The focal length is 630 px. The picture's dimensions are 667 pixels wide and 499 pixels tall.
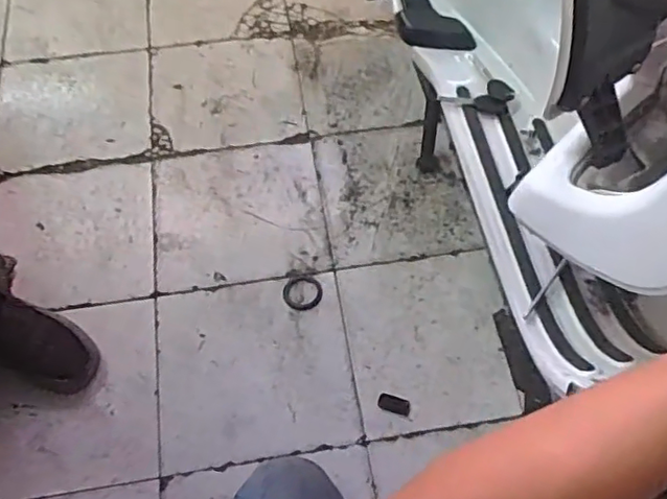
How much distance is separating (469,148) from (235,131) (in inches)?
24.43

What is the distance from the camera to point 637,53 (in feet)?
1.69

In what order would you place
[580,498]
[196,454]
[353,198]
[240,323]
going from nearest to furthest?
[580,498] < [196,454] < [240,323] < [353,198]

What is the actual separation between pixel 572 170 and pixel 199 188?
2.548ft

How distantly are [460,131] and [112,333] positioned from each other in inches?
24.63

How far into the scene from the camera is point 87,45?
1376mm

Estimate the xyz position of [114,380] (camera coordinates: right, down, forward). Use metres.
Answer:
(-0.333, 0.203, 0.963)

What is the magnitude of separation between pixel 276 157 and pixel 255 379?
1.452 feet

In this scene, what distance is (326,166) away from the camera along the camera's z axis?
3.877 ft

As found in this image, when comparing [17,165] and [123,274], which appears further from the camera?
[17,165]

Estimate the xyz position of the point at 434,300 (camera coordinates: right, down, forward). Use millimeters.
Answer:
(167, 85, 1026)

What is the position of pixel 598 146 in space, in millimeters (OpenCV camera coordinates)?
(220, -84, 519)

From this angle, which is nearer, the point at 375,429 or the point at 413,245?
the point at 375,429

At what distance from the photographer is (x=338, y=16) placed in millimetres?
1439

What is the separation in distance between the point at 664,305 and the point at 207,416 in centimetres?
64.0

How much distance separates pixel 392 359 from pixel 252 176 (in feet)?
1.43

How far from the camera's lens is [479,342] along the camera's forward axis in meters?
0.99

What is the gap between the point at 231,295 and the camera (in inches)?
41.09

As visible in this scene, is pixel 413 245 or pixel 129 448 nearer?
pixel 129 448

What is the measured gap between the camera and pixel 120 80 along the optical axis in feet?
4.22

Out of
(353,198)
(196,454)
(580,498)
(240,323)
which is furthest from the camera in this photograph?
(353,198)

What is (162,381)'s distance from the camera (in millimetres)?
959

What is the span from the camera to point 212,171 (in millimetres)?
1183
